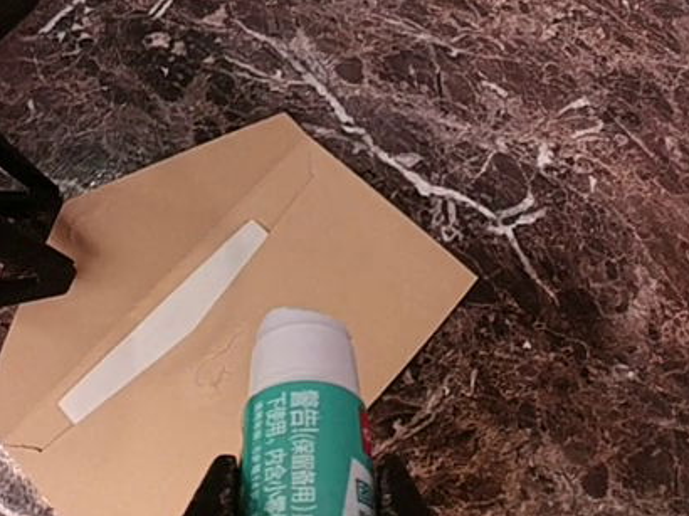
Operator: If the photo were rotated 90 degrees clockwise, which would be further left: the narrow white strip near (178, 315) or the envelope?
Robot: the narrow white strip
Operator: Right or left: which direction should I push the narrow white strip to widen its gap from the photo's centre line?
Robot: left
Operator: If a hook dragged the narrow white strip horizontally until it lined up with the picture's centre, would it move left or right?
Robot: right
Operator: With scissors working down from the picture's top, which of the narrow white strip or the envelope do they reach first?
Robot: the envelope
